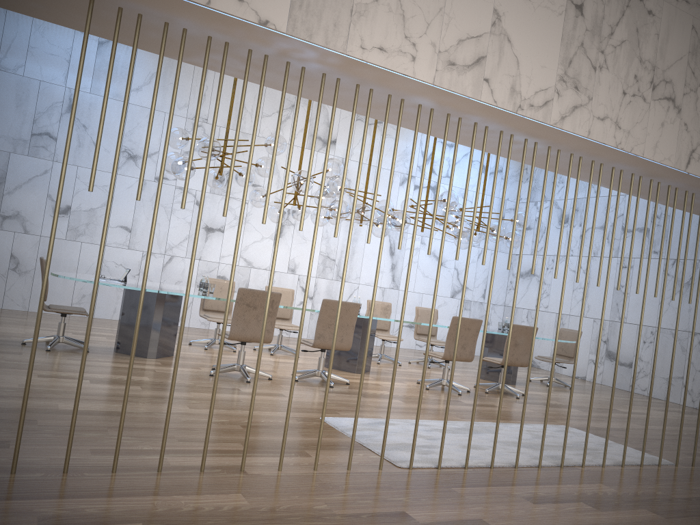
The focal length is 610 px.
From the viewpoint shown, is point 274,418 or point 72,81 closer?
point 274,418

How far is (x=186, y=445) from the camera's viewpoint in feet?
12.9

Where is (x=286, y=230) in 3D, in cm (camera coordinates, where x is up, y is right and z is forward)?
(62, -125, 1189)

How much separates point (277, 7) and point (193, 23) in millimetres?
489

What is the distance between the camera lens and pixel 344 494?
3447 millimetres

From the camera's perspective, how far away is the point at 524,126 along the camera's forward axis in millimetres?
4385

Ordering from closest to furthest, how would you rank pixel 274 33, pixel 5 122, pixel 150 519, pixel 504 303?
pixel 150 519
pixel 274 33
pixel 5 122
pixel 504 303

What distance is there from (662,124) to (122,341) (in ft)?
19.7

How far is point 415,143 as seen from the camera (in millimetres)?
4060

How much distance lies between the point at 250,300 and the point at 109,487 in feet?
11.6

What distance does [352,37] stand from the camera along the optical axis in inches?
139

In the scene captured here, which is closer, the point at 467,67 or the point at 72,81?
the point at 467,67

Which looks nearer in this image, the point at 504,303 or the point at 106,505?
the point at 106,505

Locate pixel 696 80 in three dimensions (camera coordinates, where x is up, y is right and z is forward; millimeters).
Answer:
(1495, 2846, 4973)

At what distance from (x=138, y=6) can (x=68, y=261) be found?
7861 millimetres

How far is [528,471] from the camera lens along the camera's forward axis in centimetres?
454

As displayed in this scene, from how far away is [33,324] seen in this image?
8506 millimetres

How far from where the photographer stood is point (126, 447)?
3714 millimetres

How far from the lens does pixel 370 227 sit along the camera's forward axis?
12.9 ft

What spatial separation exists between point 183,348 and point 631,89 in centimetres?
624

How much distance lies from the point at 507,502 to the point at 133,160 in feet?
29.3

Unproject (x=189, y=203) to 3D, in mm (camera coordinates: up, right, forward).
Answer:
(1075, -2927, 11020)

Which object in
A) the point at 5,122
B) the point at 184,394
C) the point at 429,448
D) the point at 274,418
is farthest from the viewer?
the point at 5,122
